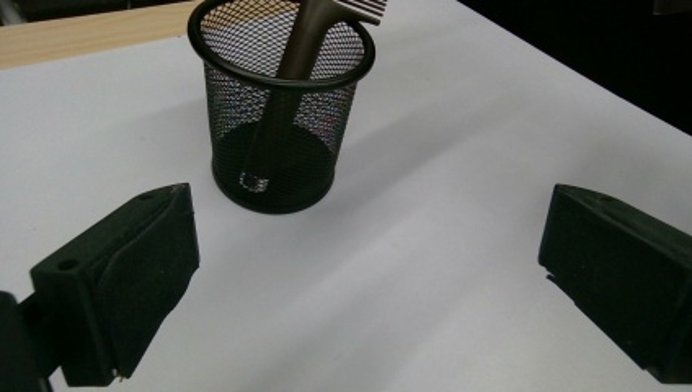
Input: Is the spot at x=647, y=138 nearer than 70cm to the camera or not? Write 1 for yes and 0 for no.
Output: 1
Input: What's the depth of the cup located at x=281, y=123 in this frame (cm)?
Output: 16.9cm.
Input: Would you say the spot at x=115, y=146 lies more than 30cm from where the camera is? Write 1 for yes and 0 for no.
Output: 0
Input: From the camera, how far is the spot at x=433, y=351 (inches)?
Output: 7.5in.
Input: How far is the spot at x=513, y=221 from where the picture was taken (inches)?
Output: 10.3in.
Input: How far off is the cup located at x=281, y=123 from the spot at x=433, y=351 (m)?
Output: 0.143m.
